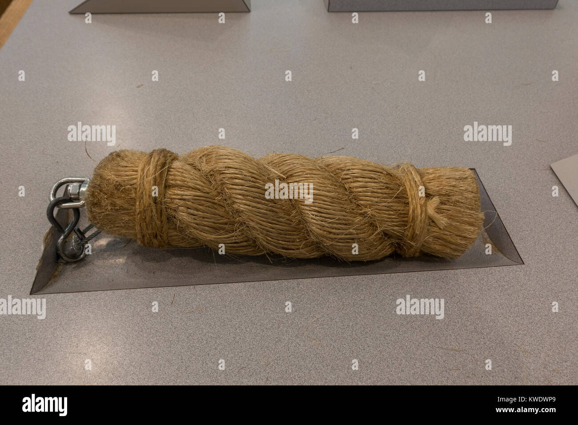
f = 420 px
Tell me if the natural fiber rope @ column 285, row 224 is wider than 10 cm. Answer: No.
From this vantage point, how far off is the natural fiber rope @ column 285, row 224? Answer: 34.4 cm.
how long the natural fiber rope @ column 285, row 224 is? Answer: 32.5 cm.
